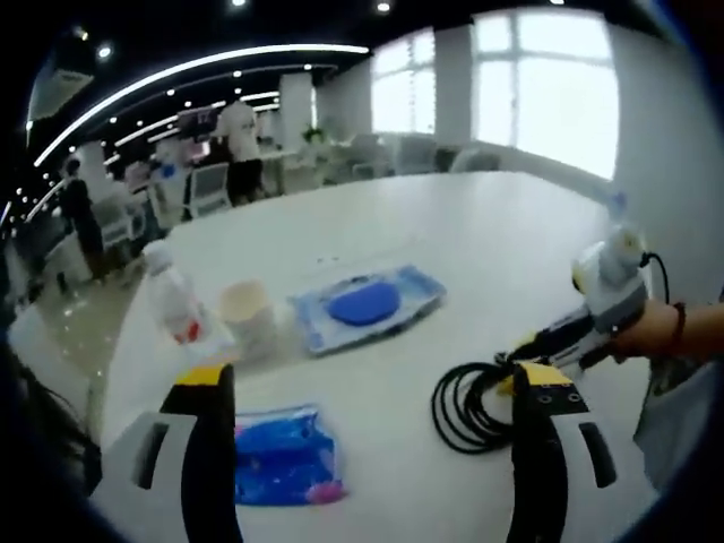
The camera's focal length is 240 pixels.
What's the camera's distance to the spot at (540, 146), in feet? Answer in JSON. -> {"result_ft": 5.6}
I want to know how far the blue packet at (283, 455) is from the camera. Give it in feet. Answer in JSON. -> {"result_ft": 0.5}
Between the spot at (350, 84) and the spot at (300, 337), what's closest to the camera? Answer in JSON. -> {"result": "spot at (300, 337)"}
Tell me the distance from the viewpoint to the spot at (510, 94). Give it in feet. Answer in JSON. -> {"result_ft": 5.6}
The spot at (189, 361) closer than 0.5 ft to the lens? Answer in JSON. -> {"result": false}
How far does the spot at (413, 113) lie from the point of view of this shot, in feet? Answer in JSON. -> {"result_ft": 10.1}
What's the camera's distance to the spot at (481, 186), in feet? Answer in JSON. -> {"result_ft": 3.4}
